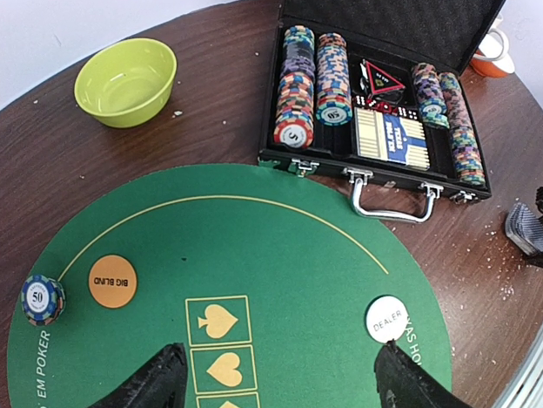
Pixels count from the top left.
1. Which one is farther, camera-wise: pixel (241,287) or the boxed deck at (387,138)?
the boxed deck at (387,138)
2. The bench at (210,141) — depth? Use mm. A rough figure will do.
302 mm
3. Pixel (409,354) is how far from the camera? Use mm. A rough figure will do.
253 mm
